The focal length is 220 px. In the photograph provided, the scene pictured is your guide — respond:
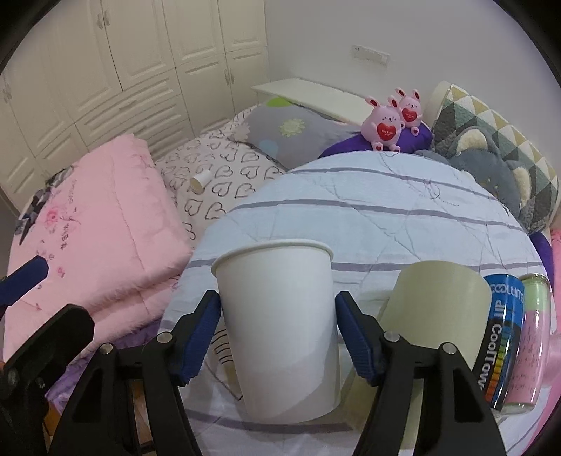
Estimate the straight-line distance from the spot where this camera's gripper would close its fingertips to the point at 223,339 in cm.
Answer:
5.7

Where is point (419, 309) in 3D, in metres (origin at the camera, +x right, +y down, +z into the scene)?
(0.077, 0.037, 0.094)

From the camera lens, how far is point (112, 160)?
66.3cm

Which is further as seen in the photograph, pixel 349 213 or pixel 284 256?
pixel 349 213

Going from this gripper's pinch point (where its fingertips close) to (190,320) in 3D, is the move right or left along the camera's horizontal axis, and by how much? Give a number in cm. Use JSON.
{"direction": "left", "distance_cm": 3.8}

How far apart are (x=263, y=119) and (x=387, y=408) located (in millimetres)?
1127

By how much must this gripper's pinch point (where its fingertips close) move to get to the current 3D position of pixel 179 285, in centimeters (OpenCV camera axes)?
(-8.9, 0.4, 5.0)

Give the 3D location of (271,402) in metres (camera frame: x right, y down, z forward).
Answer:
(-0.003, 0.078, 0.083)

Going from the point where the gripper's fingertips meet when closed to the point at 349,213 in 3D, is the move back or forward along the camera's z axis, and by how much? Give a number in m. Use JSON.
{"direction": "forward", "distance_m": 0.078}

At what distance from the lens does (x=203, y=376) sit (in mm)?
129

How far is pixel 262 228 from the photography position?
0.657ft

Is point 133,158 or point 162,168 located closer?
point 133,158

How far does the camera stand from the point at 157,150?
1.380 metres

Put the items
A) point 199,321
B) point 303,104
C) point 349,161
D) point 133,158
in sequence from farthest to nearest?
point 303,104 → point 133,158 → point 349,161 → point 199,321

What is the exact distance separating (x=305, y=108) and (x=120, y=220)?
0.947 m

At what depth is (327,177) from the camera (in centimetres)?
23.9

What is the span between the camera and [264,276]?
0.314ft

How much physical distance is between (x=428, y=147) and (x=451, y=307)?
0.843m

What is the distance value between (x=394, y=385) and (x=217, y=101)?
1.851 metres

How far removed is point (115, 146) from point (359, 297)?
111.8 centimetres

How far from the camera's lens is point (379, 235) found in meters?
0.191

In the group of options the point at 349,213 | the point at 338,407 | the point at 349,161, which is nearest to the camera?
the point at 338,407

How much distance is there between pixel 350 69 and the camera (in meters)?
0.937

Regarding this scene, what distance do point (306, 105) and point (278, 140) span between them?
0.980 ft

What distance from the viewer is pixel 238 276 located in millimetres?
99

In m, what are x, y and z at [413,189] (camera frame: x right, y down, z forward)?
(0.171, -0.064, 0.227)

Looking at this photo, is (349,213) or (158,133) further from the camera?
(158,133)
